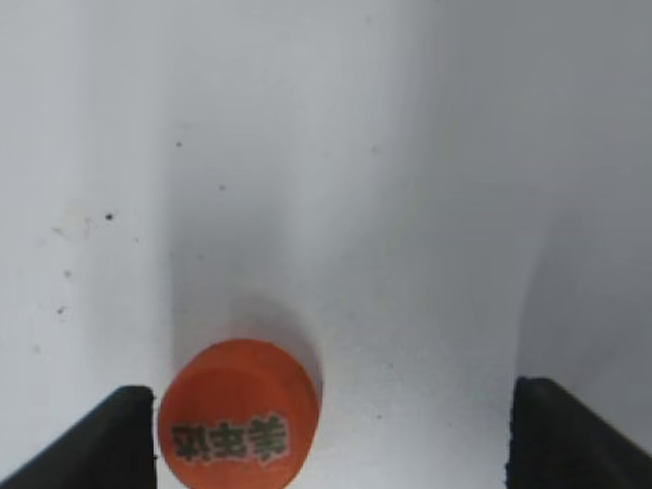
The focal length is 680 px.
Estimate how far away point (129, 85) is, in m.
0.121
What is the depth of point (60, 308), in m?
0.135
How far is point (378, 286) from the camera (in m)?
0.124
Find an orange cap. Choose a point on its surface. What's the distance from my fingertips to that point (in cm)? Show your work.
Where the fingertips would meet: at (334, 435), depth ≈ 12.1 cm
Orange cap: at (241, 410), depth ≈ 12.1 cm
Forward = object depth - fingertip depth = 12.1 - 12.1 = 0.0 cm
Right of the fingertips ≈ -1.7 cm
Down from the fingertips ≈ -0.4 cm
Total distance = sqrt(forward^2 + right^2 + down^2) = sqrt(0.0^2 + (-1.7)^2 + (-0.4)^2) = 1.7 cm
